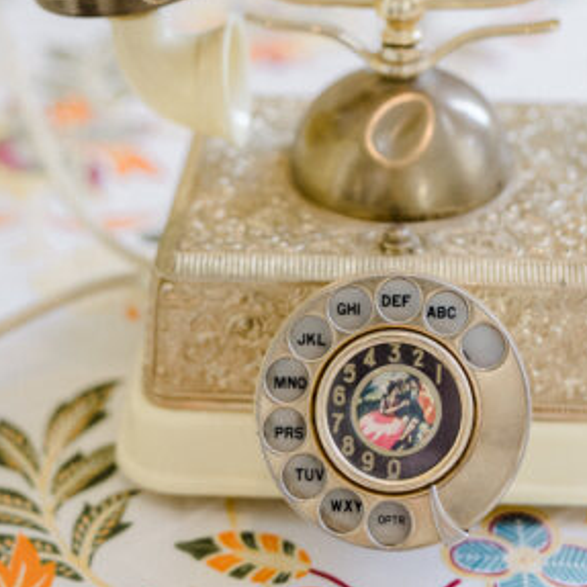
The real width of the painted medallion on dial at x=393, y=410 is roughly 4.1cm.
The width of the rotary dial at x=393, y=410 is 7.8cm.
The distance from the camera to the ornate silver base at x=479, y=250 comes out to 59.6cm.
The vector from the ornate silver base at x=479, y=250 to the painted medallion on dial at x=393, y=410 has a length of 5.8cm.
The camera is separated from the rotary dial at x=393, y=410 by 56.4cm.
